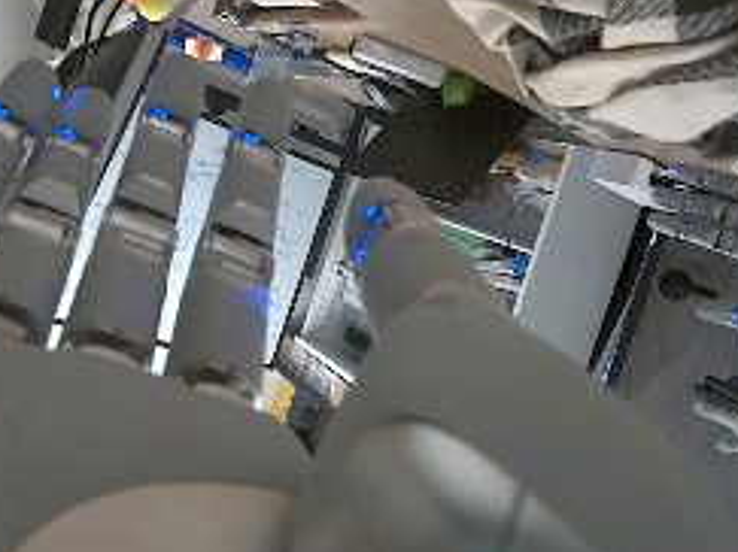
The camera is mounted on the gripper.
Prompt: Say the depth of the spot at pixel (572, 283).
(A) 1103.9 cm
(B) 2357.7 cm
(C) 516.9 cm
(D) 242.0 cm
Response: D

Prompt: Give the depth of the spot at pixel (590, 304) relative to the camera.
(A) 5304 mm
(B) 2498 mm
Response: B

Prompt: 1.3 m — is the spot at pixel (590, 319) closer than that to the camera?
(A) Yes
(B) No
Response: B

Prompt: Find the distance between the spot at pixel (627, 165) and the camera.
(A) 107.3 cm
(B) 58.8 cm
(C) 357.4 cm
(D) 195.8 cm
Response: A

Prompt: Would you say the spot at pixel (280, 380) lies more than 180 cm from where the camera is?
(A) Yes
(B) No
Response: A

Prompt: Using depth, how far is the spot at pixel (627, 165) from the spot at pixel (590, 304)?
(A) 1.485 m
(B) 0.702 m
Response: A

